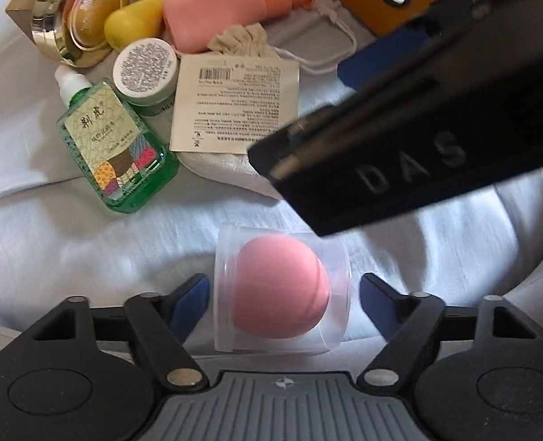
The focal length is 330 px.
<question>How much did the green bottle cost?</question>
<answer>Can't tell from the photo.</answer>
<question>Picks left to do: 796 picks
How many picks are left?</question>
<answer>796 picks</answer>
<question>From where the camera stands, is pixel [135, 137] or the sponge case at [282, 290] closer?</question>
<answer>the sponge case at [282, 290]</answer>
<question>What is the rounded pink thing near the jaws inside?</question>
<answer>It is inside a clear plastic container.</answer>
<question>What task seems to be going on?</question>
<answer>Apparently picking up a small clear case.</answer>
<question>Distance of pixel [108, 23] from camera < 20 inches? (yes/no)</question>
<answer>yes</answer>
